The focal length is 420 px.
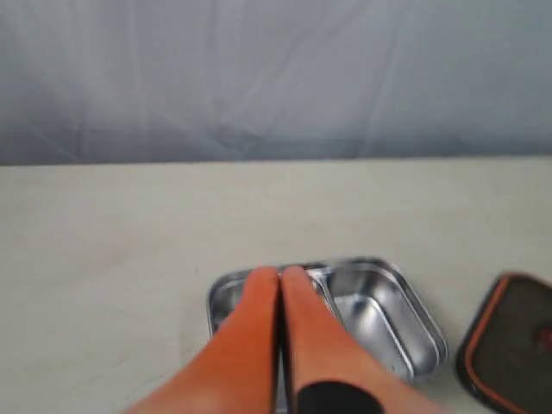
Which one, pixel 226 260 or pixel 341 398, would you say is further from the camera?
pixel 226 260

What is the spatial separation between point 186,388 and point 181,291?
1.451 feet

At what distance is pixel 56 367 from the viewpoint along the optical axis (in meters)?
0.406

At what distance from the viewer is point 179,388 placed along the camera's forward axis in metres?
0.064

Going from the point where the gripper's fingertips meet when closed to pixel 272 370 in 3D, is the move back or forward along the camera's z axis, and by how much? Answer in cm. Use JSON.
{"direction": "back", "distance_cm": 4.7}

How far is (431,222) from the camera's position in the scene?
64.2cm

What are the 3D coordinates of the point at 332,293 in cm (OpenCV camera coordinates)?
(6.8, 12.6, 50.5)

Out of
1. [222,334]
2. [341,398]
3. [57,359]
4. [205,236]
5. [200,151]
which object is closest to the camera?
[341,398]

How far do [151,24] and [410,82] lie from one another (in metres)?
0.416

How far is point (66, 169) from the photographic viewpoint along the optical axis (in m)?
0.636

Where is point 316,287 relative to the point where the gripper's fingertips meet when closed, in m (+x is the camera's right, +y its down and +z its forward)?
(0.044, 0.076, 0.340)

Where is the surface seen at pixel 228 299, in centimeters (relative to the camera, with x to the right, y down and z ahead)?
(-4.9, 11.8, 44.7)

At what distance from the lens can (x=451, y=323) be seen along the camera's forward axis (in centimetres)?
50.2

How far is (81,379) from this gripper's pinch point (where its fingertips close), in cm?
36.5

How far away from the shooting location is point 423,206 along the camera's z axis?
669 mm

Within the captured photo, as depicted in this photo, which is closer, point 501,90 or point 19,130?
point 19,130

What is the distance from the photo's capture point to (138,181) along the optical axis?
633 millimetres

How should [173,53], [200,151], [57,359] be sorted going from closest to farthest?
[57,359], [173,53], [200,151]

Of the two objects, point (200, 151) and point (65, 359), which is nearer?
point (65, 359)

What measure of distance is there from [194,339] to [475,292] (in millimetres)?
354

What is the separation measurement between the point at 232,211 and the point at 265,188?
0.251 ft

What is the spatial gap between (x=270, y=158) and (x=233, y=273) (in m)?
0.359

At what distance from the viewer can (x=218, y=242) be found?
55.3cm

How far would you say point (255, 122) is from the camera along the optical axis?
71.7 cm

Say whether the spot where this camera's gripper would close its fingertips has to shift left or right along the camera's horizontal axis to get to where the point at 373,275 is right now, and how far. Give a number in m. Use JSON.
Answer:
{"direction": "right", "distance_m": 0.113}

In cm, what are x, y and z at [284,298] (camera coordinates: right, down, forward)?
(0.2, 2.6, 9.8)
